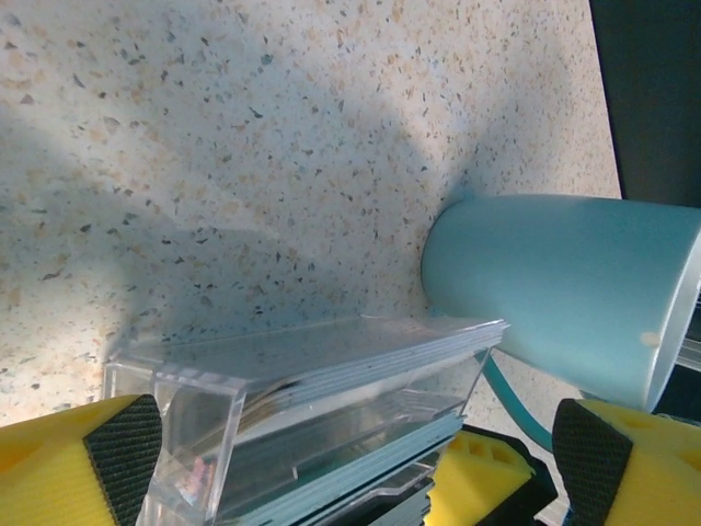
From where the picture was taken, the spot at pixel column 640, row 86 is about 0.323 m away.
Of the two, the spot at pixel column 365, row 271 and the spot at pixel column 207, row 274, the farther is the spot at pixel column 365, row 271.
The additional distance from the camera to the spot at pixel column 441, row 252, beyond the spot at pixel column 11, row 381, is 0.098 m.
The photo places the spot at pixel column 24, row 361 at a depth of 0.104 m.
The z-distance from the camera to the spot at pixel column 457, row 264 is 0.195 m.
The distance from the spot at pixel column 457, row 264 to the spot at pixel column 640, row 86 is 0.255 m.
